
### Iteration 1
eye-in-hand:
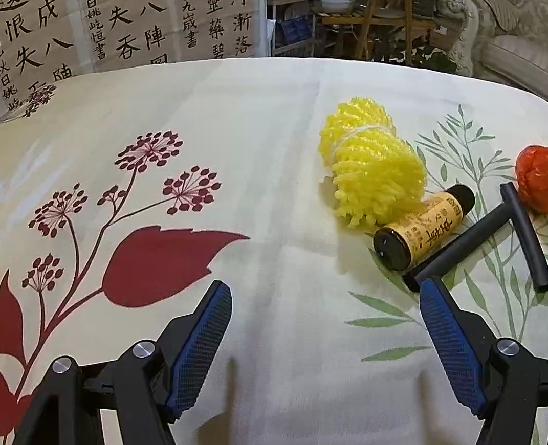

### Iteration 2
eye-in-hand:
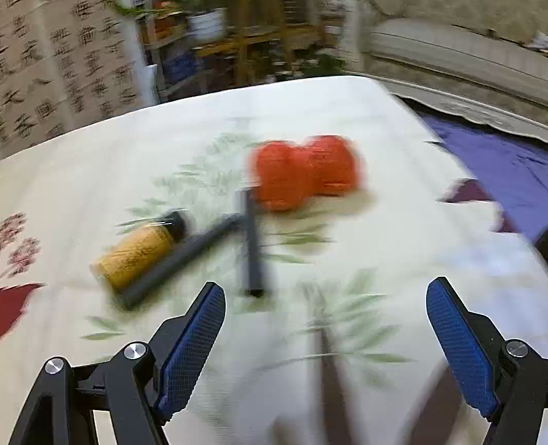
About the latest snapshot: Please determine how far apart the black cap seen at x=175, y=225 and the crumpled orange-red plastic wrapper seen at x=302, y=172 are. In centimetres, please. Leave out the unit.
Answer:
9.0
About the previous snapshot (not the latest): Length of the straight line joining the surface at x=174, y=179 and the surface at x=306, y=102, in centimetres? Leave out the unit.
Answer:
13.9
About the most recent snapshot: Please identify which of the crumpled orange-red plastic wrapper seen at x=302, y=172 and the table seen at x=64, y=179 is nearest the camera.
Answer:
crumpled orange-red plastic wrapper
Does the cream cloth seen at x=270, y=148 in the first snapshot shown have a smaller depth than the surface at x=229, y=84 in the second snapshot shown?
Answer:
yes
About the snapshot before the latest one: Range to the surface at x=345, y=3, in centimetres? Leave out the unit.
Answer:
100.2
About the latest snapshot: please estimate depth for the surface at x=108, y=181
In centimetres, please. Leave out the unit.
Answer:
27.5
